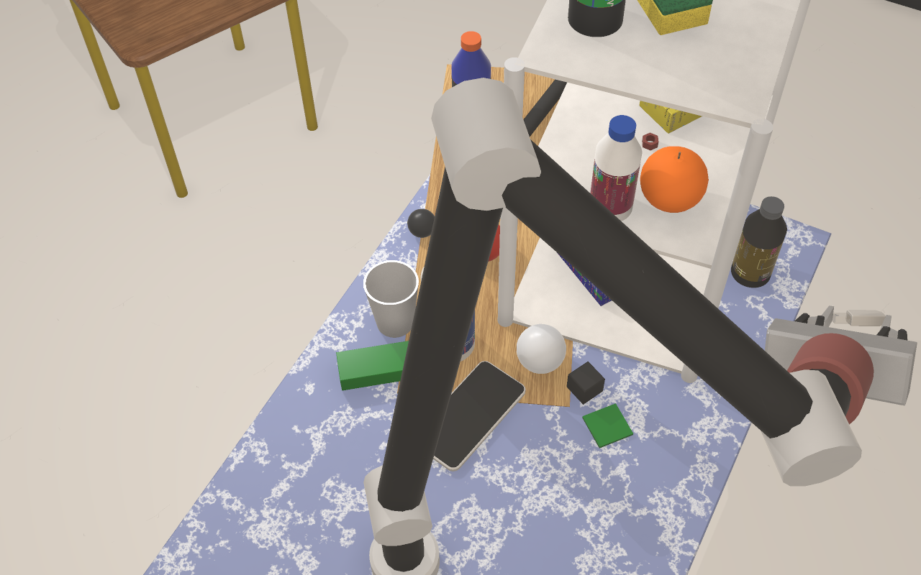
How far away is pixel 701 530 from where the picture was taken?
1.384m

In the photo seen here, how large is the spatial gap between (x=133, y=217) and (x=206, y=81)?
486 mm

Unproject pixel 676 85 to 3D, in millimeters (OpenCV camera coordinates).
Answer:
(224, -209, 1159)

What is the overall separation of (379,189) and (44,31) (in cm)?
113.5

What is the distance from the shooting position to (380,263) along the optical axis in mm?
1512

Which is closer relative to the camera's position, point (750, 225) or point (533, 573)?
point (533, 573)

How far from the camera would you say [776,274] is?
5.291 feet

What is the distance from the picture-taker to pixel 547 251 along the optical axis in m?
1.632

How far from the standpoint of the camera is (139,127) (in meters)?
2.921

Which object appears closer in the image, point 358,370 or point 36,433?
point 358,370

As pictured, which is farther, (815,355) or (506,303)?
(506,303)

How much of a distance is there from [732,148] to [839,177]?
1.491 m

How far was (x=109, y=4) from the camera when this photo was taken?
2.509 metres

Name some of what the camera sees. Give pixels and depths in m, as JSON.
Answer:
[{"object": "cup", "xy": [391, 290], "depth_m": 1.553}, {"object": "cube", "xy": [585, 382], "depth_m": 1.468}]

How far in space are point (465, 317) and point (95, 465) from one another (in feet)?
5.428

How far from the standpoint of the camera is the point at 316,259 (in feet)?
8.723

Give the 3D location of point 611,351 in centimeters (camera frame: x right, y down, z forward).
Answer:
(20.6, 8.8, 153.5)

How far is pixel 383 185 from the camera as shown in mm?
2794
